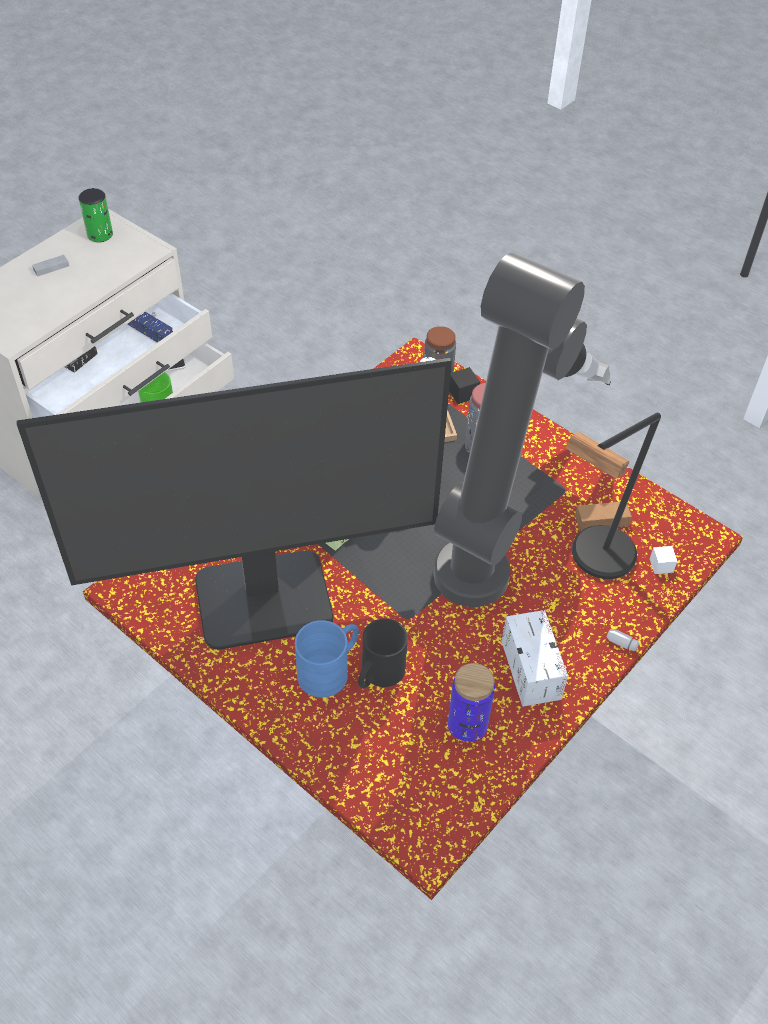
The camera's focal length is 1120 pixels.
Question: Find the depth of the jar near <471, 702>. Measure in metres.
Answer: 1.67 m

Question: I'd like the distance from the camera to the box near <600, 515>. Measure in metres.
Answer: 2.03 m

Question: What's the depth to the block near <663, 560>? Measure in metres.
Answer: 1.96 m

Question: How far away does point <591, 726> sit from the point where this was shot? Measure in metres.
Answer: 2.65 m

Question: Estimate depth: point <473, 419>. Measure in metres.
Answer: 2.08 m

